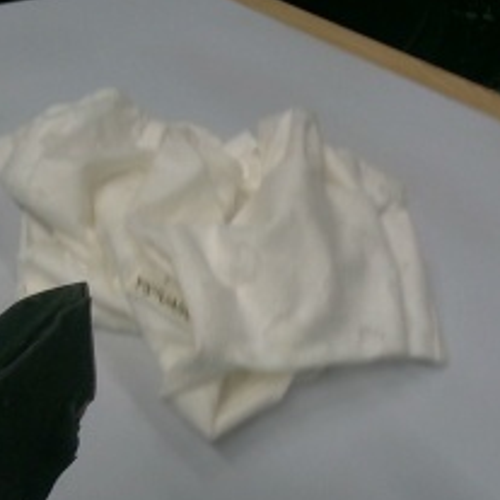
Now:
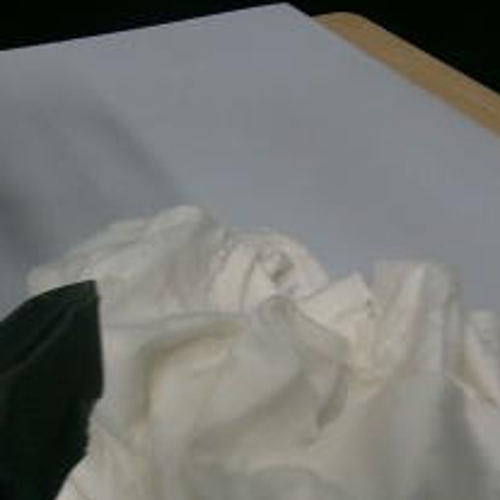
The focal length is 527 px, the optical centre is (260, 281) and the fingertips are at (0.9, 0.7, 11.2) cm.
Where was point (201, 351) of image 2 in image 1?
[131, 177]
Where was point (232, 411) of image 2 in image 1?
[157, 195]
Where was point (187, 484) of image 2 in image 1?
[130, 237]
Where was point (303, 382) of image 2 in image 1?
[207, 179]
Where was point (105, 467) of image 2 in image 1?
[65, 254]
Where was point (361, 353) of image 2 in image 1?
[253, 181]
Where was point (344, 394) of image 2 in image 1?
[242, 206]
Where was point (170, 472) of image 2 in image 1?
[115, 232]
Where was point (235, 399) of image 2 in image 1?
[158, 189]
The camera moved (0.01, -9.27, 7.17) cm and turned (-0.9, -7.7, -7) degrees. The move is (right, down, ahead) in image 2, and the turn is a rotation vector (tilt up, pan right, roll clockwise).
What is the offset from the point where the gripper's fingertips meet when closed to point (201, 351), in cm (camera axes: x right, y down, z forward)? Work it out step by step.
Same point in image 1: (131, 177)
Lens distortion: small
With the camera's turn undone = (131, 177) rotated by (0.9, 7.7, 7) degrees = (217, 160)
Shift in y = 160 − 351 = -191 px
Pixels from centre = 160 − 281 = -121 px
Depth = (focal length × move down − pixels from centre × move ahead) ÷ shift = (527 × (-9.27) − (-121) × 7.17) ÷ (-191) = (-4885.29 − (-867.57)) ÷ (-191) = -4017.72 ÷ (-191) = 21.0 cm
Right of the camera = (x − centre x) × depth ÷ focal length = (201 − 260) × 21.0 ÷ 527 = -2.4 cm
Down from the camera = (y − centre y) × depth ÷ focal length = (351 − 281) × 21.0 ÷ 527 = 2.8 cm
From the fingertips = (right, down, depth) − fingertips = (-2.4, 2.8, 21.0) − (0.9, 0.7, 11.2) = (-3.3, 2.1, 9.8) cm
Between the fingers? no
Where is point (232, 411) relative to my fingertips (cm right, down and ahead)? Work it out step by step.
Same point in image 1: (157, 195)
Lens distortion: small
With the camera's turn undone = (157, 195) rotated by (0.9, 7.7, 7) degrees = (240, 180)
Shift in y = 180 − 411 = -231 px
Pixels from centre = 180 − 281 = -101 px
Depth = (focal length × move down − pixels from centre × move ahead) ÷ shift = (527 × (-9.27) − (-101) × 7.17) ÷ (-231) = (-4885.29 − (-724.17)) ÷ (-231) = -4161.12 ÷ (-231) = 18.0 cm
Right of the camera = (x − centre x) × depth ÷ focal length = (232 − 260) × 18.0 ÷ 527 = -1.0 cm
Down from the camera = (y − centre y) × depth ÷ focal length = (411 − 281) × 18.0 ÷ 527 = 4.4 cm
From the fingertips = (right, down, depth) − fingertips = (-1.0, 4.4, 18.0) − (0.9, 0.7, 11.2) = (-1.9, 3.7, 6.8) cm
Between the fingers? no
